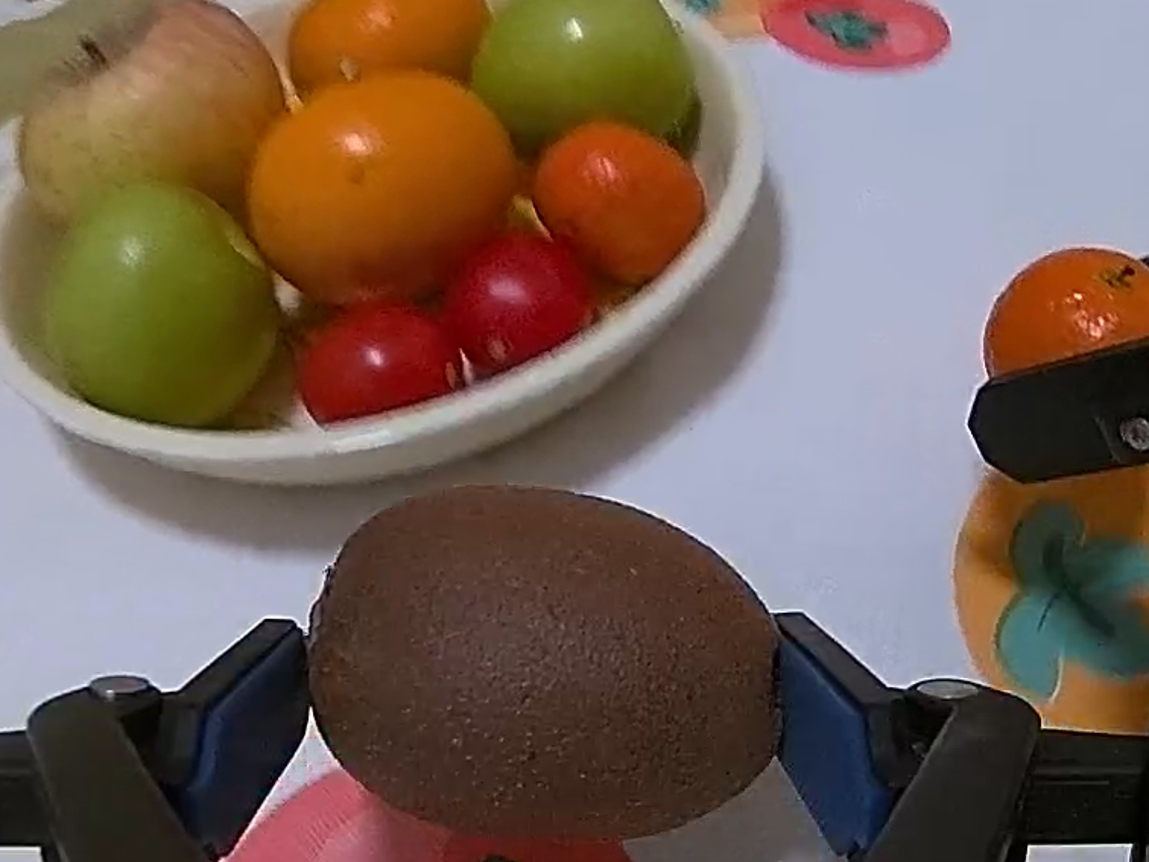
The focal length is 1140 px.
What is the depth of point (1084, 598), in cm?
19.9
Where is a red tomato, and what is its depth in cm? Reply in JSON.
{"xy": [520, 292], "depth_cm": 23.4}
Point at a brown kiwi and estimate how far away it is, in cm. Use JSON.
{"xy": [520, 662], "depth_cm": 12.9}
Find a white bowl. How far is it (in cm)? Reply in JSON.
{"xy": [427, 435], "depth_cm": 20.7}
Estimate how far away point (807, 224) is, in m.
0.282
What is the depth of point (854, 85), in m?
0.323
